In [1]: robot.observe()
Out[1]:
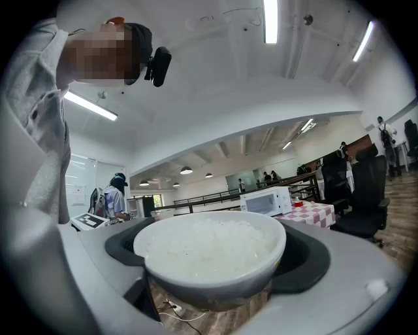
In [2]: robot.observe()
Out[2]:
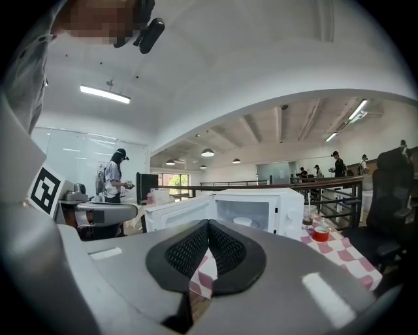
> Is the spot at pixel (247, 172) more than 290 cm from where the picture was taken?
Yes
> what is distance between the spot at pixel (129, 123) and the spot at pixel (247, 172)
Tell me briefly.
It's about 618 cm.
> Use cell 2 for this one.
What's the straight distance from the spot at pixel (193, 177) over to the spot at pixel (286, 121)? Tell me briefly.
The distance is about 610 cm.
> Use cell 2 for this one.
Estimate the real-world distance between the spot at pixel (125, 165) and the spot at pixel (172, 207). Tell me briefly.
approx 325 cm
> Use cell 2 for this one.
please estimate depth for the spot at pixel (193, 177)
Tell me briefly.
649 cm or so.
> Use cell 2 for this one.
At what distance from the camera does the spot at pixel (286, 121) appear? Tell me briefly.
367 cm.
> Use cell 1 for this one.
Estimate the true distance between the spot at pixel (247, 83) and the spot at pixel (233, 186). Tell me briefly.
Straight line: 581 cm.
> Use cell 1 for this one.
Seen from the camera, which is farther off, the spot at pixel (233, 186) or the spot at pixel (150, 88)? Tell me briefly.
That's the spot at pixel (233, 186).
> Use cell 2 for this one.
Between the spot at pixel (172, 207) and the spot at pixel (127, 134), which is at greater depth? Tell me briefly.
It's the spot at pixel (127, 134).
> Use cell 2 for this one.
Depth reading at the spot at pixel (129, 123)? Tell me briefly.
Close to 251 cm.
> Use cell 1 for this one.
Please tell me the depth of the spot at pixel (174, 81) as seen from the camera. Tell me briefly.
It's roughly 197 cm from the lens.
